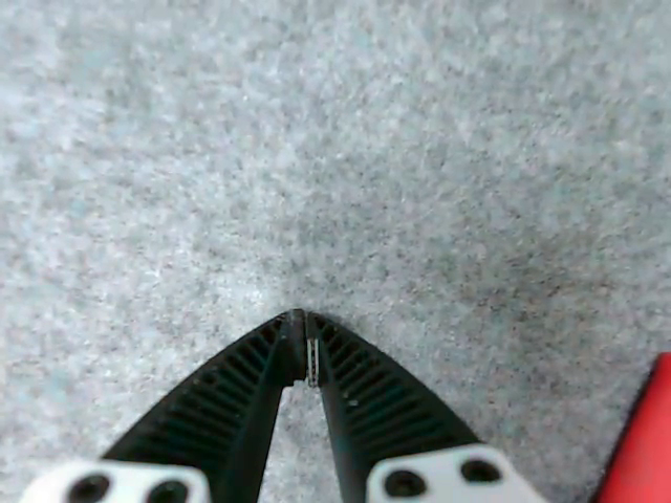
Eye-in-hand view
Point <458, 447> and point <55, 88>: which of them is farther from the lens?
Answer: Point <55, 88>.
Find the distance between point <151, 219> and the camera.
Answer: 11.2 cm.
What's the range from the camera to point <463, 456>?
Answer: 7.7 cm.
